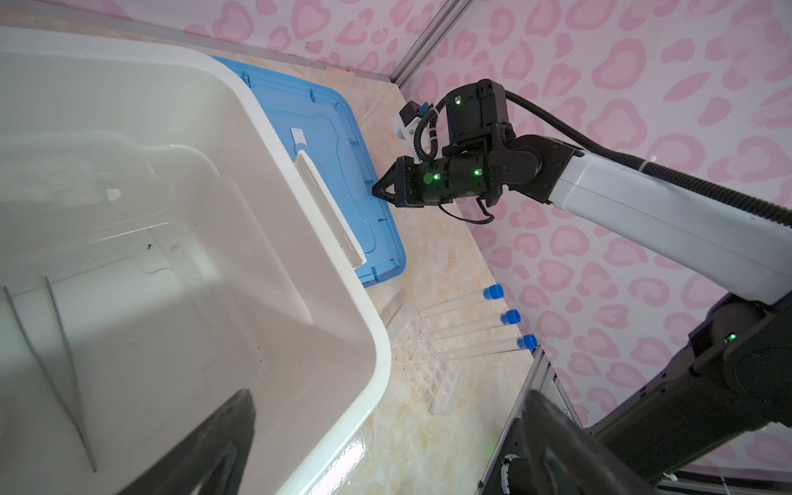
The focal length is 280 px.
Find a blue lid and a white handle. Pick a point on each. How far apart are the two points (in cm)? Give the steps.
Blue lid: at (301, 105), depth ≈ 44.9 cm
White handle: at (345, 232), depth ≈ 20.9 cm
Difference across the image ≈ 22.9 cm
Depth difference = 44.9 - 20.9 = 24.0 cm
Distance = sqrt(difference across the image^2 + depth difference^2) = sqrt(22.9^2 + 24.0^2) = 33.2 cm
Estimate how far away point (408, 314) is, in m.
0.435
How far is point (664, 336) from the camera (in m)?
0.529
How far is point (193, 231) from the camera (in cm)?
28.3
